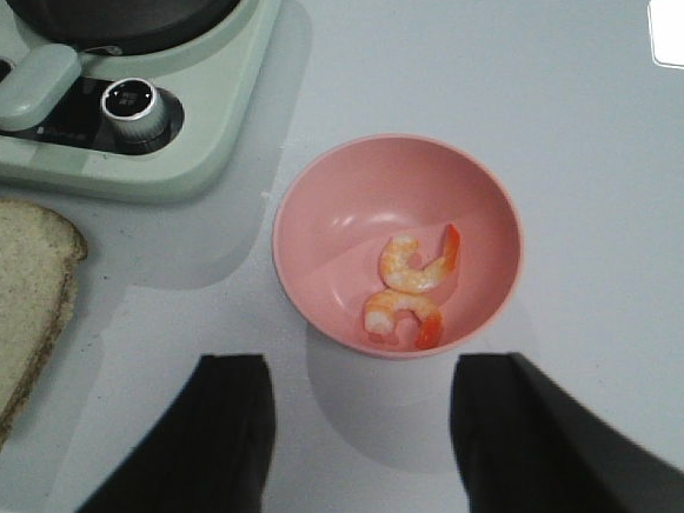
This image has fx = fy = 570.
<question>Distance of the surface at (80, 165) relative to the surface at (97, 321)? In inches, please.</question>
<answer>3.7 inches</answer>
<question>What's the depth to the surface at (673, 155)? In inches, please.</question>
<answer>15.5 inches</answer>
<question>how about the surface at (80, 165), is it farther than 32 inches from the camera
Yes or no?</question>
<answer>no</answer>
<question>what's the real distance the surface at (423, 291) to the surface at (365, 131)
In inches, please.</question>
<answer>5.4 inches</answer>
